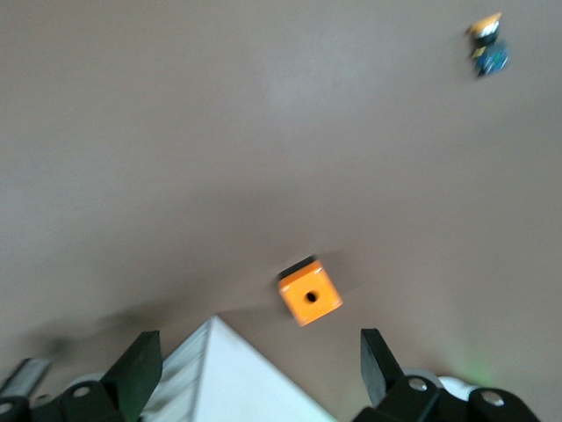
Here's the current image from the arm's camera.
Input: Quick one: depth of the point at (7, 135) in centimeters?
Output: 52.1cm
Input: What's the camera depth reading for the point at (270, 258) in centimeters?
Output: 59.4cm
Input: Distance of the point at (168, 141) from the lens in centimeters?
Output: 53.9cm
Input: please estimate depth for the point at (142, 94)
Report lengths in centimeters.
Output: 52.0cm
